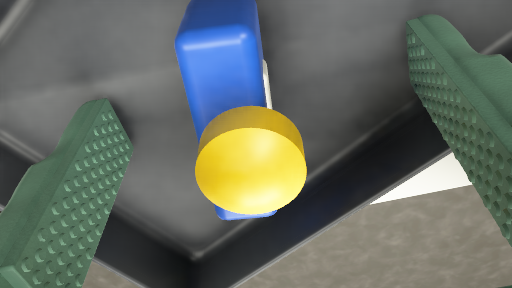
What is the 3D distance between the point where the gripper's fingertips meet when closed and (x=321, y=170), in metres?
0.042

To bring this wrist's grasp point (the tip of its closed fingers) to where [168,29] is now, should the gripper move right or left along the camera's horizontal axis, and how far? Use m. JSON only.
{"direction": "left", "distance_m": 0.027}

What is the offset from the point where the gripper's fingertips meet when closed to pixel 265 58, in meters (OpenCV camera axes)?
(0.003, -0.009, -0.006)

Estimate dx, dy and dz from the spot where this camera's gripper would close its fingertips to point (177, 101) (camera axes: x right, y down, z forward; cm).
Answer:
(-2.7, 0.4, 0.3)

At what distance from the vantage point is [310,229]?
0.152 m

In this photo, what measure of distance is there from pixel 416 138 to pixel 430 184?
0.041m

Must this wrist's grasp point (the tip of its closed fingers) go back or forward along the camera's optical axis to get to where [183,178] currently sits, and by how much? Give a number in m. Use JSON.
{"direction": "forward", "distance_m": 0.022}

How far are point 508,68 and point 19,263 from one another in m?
0.112

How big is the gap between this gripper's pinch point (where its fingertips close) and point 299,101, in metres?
0.015

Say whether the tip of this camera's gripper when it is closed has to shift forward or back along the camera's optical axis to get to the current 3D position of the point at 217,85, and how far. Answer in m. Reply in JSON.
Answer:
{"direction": "back", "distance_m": 0.038}

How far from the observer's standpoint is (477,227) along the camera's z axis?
1.241 meters

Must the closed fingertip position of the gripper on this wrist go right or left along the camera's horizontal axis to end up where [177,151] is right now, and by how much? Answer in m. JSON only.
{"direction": "left", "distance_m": 0.029}

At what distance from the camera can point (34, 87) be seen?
14.5cm

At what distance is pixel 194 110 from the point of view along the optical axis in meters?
0.112

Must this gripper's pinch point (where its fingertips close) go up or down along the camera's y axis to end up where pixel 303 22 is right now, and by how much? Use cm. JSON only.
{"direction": "up", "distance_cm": 1.8}

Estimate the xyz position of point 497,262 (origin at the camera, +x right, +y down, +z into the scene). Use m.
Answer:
(0.729, 0.358, 1.329)

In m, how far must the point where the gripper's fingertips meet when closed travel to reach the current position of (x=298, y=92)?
0.014

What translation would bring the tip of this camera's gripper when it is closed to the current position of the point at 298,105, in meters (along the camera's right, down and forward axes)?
(0.014, 0.005, 0.004)

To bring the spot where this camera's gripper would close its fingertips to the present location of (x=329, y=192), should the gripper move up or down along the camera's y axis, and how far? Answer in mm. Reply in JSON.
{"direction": "down", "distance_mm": 36}

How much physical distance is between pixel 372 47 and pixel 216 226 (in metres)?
0.095
